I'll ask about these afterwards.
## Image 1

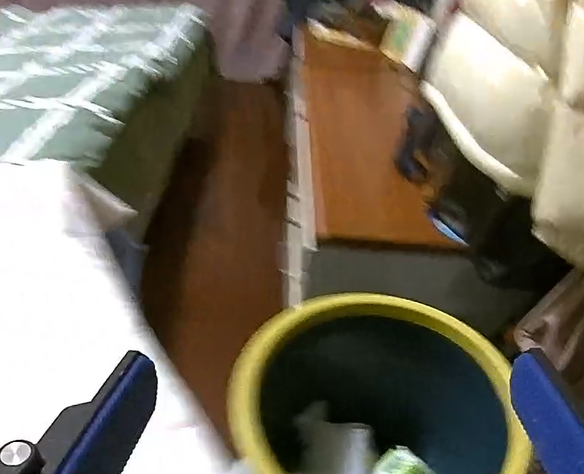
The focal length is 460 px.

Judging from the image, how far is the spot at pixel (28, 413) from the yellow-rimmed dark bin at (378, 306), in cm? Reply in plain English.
Estimated: 30.2 centimetres.
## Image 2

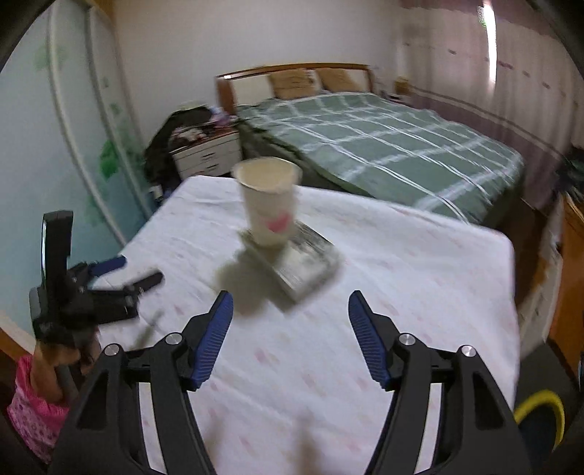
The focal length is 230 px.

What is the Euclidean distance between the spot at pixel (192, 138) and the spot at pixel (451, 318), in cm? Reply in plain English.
Approximately 193.8 centimetres.
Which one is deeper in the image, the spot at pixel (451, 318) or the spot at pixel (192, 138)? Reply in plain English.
The farther one is the spot at pixel (192, 138).
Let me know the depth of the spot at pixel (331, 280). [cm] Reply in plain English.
I'd estimate 25.2 centimetres.
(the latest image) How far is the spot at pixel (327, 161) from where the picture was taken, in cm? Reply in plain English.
Its depth is about 94.6 centimetres.
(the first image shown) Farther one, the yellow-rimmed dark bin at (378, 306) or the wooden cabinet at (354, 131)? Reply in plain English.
That would be the wooden cabinet.
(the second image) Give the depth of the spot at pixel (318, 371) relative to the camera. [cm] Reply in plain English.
The depth is 17.8 centimetres.
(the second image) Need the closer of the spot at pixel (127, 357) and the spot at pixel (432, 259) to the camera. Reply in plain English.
Looks like the spot at pixel (127, 357).
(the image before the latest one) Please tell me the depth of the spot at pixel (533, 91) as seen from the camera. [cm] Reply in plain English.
About 35.4 centimetres from the camera.
